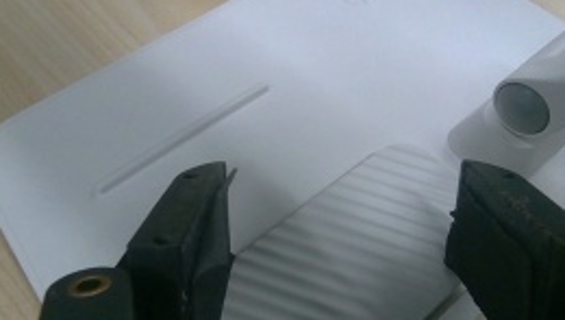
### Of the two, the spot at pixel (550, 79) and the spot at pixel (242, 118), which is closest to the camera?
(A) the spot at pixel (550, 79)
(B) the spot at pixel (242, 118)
(A)

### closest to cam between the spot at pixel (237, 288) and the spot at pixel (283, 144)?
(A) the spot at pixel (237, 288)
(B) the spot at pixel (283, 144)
(A)

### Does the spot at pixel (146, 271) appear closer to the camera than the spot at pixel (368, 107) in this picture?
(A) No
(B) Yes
(B)

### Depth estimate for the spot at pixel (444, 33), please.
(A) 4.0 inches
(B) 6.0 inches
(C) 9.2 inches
(B)

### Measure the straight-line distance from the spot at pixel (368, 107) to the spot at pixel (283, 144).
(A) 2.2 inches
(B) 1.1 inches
(B)

